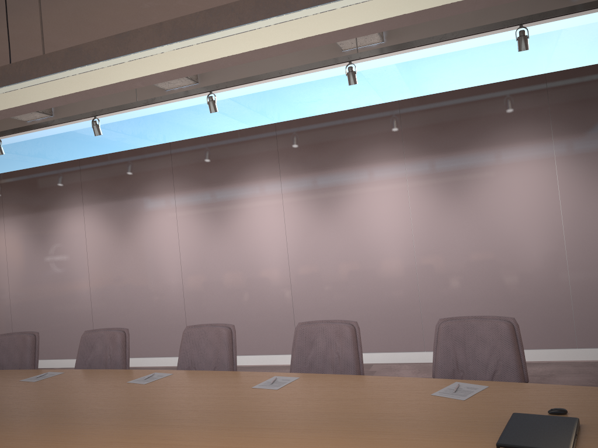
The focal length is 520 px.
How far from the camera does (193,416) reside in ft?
7.90

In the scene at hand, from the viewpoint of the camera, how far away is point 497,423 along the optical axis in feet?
6.43

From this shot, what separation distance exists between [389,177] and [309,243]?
1.25m

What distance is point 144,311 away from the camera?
7.19 metres

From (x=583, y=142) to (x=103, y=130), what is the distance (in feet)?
21.1

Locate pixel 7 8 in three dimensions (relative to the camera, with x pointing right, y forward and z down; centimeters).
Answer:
(-177, 315, -131)

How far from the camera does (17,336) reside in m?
4.56

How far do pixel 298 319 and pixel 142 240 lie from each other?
2499 mm

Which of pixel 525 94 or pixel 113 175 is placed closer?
pixel 525 94

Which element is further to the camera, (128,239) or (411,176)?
(128,239)

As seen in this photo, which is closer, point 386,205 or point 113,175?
point 386,205

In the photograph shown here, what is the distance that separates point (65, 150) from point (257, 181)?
3497 mm

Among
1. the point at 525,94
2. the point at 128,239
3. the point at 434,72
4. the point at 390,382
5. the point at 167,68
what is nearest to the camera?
the point at 167,68

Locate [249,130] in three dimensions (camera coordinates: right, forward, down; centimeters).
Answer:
(-64, 666, -120)

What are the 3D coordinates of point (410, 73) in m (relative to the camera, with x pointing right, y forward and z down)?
(1.36, 6.29, -1.83)

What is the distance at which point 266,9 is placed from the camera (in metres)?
2.12

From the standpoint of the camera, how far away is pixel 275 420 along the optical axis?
7.36 ft

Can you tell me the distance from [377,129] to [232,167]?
76.2 inches

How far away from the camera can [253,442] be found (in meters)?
2.01

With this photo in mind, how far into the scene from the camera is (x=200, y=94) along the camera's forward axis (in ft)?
23.6

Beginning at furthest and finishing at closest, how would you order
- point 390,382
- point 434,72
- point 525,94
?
point 434,72 → point 525,94 → point 390,382

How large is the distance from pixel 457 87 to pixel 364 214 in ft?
6.11

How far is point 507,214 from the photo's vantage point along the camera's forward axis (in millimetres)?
5619
